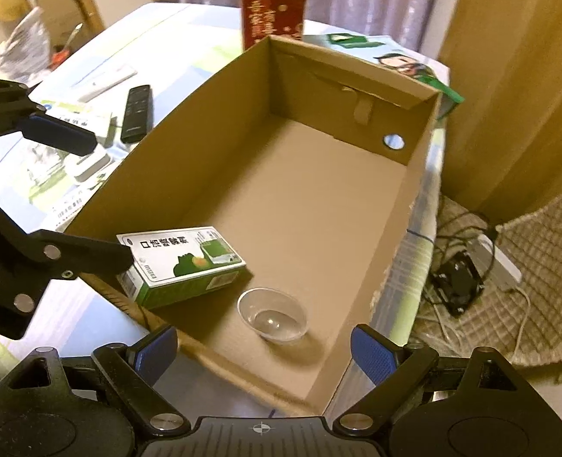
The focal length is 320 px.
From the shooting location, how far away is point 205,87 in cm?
28.3

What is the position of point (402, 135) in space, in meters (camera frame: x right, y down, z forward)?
(0.149, -0.115, 0.367)

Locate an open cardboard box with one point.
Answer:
[413,194]

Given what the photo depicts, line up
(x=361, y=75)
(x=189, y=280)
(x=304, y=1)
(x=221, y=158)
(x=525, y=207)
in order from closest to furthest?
(x=189, y=280)
(x=361, y=75)
(x=221, y=158)
(x=304, y=1)
(x=525, y=207)

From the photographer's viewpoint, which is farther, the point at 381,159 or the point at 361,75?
the point at 381,159

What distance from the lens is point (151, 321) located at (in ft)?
0.550

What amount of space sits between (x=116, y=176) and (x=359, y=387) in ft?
0.904

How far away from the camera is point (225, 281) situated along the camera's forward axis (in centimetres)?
29.5

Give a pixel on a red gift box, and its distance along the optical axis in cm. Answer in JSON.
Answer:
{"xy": [273, 8], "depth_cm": 43.2}

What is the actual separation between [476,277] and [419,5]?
116.5 centimetres

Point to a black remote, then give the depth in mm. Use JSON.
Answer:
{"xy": [138, 113], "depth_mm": 417}

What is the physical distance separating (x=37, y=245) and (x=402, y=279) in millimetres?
322

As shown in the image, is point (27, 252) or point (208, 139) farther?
point (208, 139)

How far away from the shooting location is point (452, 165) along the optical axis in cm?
78.4

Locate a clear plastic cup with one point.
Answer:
(273,320)

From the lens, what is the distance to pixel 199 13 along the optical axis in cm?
63.7

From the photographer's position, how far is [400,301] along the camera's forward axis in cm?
31.2

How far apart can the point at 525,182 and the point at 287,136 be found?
71.2 cm

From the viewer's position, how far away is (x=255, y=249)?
0.334 meters

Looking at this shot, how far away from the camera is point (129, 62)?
52.8cm

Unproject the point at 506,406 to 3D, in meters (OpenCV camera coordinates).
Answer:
(0.051, 0.037, 0.050)

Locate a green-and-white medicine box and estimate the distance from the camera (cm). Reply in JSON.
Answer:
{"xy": [184, 263], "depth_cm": 24.8}
